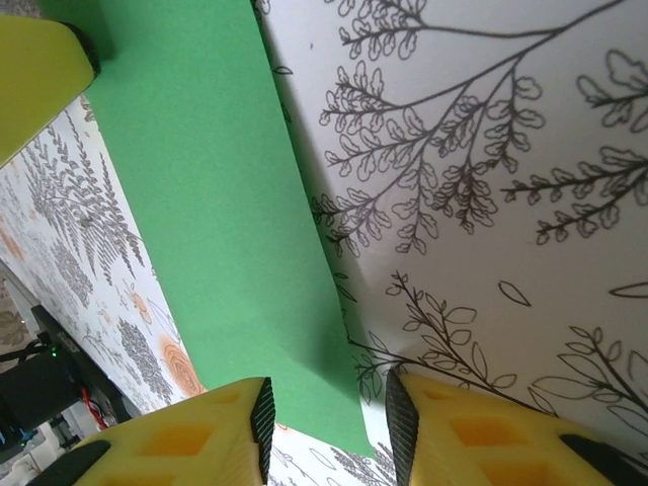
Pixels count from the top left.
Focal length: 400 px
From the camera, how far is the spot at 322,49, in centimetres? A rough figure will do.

About 7 centimetres.

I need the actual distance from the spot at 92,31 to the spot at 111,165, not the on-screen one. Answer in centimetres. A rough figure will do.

About 5 centimetres.

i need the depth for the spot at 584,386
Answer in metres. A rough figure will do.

About 0.06 metres.

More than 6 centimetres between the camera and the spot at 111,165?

Yep.

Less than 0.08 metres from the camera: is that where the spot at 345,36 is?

Yep.

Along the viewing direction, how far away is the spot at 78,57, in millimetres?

About 104 millimetres.

